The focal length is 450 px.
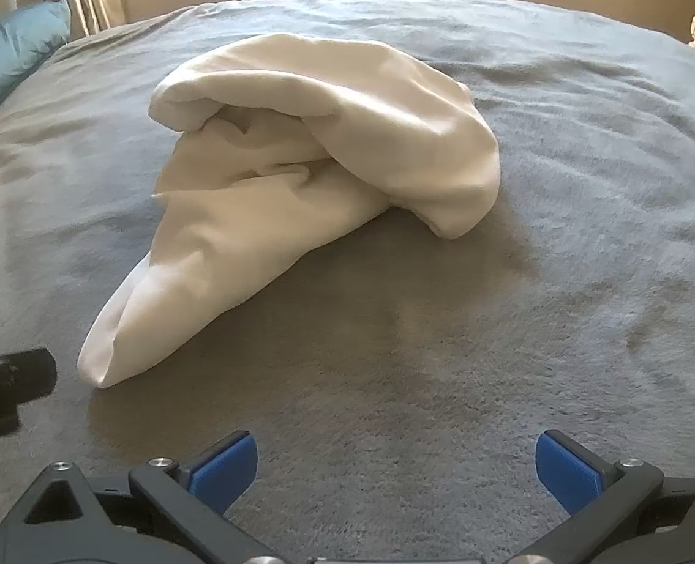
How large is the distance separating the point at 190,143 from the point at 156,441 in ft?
0.626

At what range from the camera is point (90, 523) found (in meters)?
0.063

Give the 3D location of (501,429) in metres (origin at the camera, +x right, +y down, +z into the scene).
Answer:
(0.075, 0.072, 0.206)

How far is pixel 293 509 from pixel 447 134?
0.766 feet

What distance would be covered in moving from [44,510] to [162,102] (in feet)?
0.856

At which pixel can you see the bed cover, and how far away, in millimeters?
[586,306], 251 millimeters

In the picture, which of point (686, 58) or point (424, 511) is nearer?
point (424, 511)

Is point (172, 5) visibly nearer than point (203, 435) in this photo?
No

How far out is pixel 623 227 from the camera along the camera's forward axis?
0.296m

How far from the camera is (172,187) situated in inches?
11.24

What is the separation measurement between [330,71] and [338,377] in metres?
0.207

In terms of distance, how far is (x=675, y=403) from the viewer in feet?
0.663

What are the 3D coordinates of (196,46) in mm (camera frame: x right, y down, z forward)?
(-241, -367, 617)

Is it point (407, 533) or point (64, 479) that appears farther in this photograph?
point (407, 533)

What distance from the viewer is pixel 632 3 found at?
1.176 m

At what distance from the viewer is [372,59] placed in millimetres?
305

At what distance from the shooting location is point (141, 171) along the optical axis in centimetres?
38.0

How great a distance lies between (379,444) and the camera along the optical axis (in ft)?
0.679
